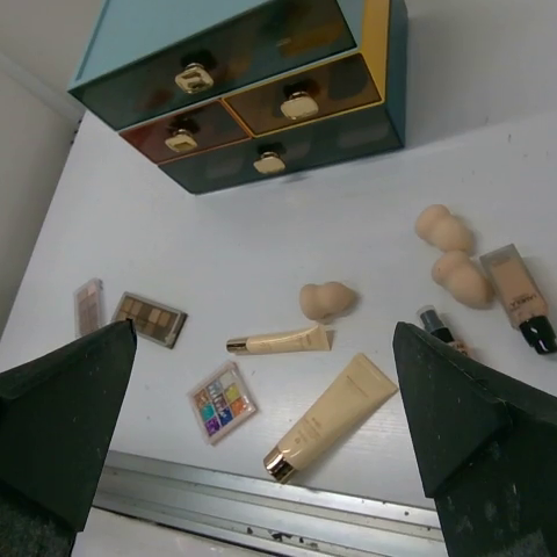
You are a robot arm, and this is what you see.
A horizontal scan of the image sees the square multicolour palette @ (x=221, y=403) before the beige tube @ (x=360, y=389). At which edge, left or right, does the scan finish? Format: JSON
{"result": "right"}
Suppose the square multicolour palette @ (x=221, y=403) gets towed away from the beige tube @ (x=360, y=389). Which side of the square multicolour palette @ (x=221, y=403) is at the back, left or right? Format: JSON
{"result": "right"}
